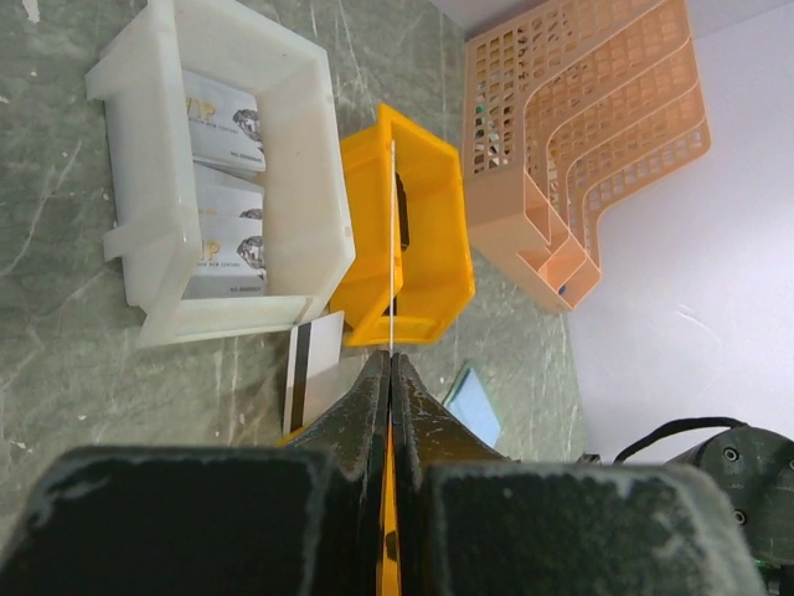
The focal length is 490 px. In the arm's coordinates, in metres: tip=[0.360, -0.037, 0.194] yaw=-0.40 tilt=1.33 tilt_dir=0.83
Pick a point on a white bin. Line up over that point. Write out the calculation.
White bin: at (316, 162)
Going straight down, the gripper lands at: (122, 395)
Gap right in the image ≈ 0.069 m
Gap up in the image ≈ 0.151 m
Image right, in the arm's axes = (cos(yaw), sin(yaw)) = (cos(-0.40), sin(-0.40)) = (0.921, -0.389)
Image up, in the arm's axes = (-sin(yaw), cos(yaw)) = (0.389, 0.921)
Move = gap right × image right + gap up × image up = 0.069 × (0.921, -0.389) + 0.151 × (0.389, 0.921) = (0.122, 0.112) m
New position = tip + move = (0.360, -0.037) + (0.122, 0.112) = (0.482, 0.075) m
Length of the move = √(0.122² + 0.112²) = 0.166 m
Lined up already (within 0.02 m)? 0.166 ≥ 0.02, so no
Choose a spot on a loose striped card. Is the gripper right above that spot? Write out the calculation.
Loose striped card: at (312, 373)
Going straight down, the gripper lands at: (122, 395)
Gap right in the image ≈ 0.119 m
Gap up in the image ≈ 0.024 m
Image right, in the arm's axes = (cos(yaw), sin(yaw)) = (cos(-0.40), sin(-0.40)) = (0.921, -0.389)
Image up, in the arm's axes = (-sin(yaw), cos(yaw)) = (0.389, 0.921)
Move = gap right × image right + gap up × image up = 0.119 × (0.921, -0.389) + 0.024 × (0.389, 0.921) = (0.119, -0.024) m
New position = tip + move = (0.360, -0.037) + (0.119, -0.024) = (0.479, -0.061) m
Length of the move = √(0.119² + (-0.024)²) = 0.121 m
Lined up (within 0.02 m)? 0.121 ≥ 0.02, so no
